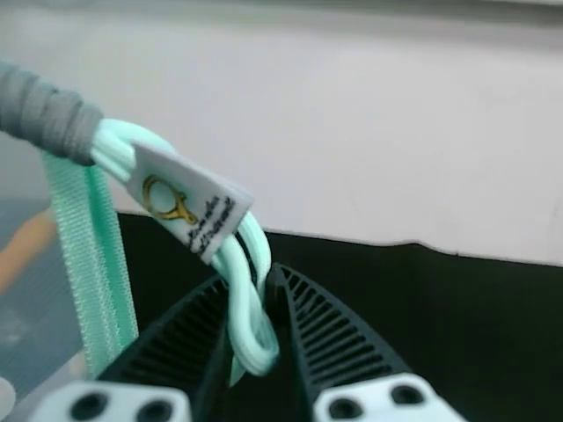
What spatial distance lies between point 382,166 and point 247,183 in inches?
5.76

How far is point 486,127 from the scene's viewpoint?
383mm

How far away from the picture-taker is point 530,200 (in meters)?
0.412

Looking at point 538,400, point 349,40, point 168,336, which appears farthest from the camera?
point 349,40

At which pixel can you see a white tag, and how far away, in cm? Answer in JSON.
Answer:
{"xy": [190, 207], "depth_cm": 9.9}

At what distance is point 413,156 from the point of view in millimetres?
403

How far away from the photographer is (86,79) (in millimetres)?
410

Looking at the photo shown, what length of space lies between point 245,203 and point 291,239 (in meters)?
0.334

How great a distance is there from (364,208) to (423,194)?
0.063m

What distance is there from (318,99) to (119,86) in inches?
8.06

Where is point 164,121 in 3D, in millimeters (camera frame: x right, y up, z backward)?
(-135, 95, -420)

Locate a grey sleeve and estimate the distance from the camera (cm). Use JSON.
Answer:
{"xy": [44, 114], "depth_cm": 9.5}

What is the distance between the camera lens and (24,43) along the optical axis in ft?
1.308

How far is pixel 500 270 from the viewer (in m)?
0.413

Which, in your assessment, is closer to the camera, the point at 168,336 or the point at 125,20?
the point at 168,336

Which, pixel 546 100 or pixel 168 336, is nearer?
pixel 168 336

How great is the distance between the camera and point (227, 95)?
39.7 centimetres

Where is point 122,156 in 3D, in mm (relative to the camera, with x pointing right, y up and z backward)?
(-43, 14, -100)

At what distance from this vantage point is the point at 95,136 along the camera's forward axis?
0.100 meters
